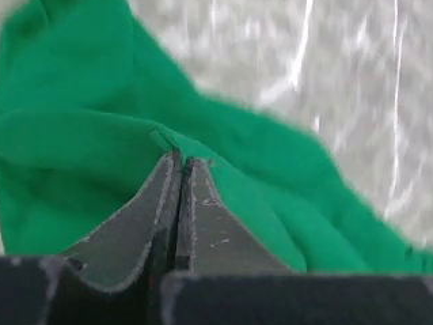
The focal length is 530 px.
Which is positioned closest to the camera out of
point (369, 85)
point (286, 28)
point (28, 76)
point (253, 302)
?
point (253, 302)

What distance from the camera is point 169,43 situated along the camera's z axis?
38.9cm

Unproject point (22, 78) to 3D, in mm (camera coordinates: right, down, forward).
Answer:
(-122, -53, 327)

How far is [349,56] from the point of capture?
46.7 centimetres

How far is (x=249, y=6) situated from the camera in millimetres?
424

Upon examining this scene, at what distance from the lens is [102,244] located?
88 millimetres

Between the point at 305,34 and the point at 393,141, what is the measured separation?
0.13m

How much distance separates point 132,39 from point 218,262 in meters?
0.30

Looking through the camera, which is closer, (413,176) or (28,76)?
(28,76)

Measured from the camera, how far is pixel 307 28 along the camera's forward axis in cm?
44.8

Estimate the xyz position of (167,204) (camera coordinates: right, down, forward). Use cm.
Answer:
(-1.0, 0.8, 10.8)

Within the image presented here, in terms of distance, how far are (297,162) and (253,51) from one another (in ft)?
0.31

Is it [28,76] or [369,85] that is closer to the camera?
[28,76]

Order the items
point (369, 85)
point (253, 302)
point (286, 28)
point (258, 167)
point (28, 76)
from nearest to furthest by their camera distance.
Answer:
point (253, 302), point (28, 76), point (258, 167), point (286, 28), point (369, 85)

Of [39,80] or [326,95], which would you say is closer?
[39,80]

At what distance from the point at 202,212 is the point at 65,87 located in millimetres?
258

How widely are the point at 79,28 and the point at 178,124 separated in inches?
3.67

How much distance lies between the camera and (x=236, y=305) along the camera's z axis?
0.03m

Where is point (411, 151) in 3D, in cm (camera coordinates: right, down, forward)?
(17.9, -1.1, 49.1)

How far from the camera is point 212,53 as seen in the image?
0.41m

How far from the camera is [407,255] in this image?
1.480 ft

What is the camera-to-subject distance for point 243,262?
8.0 cm

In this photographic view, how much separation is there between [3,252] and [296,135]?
0.747ft
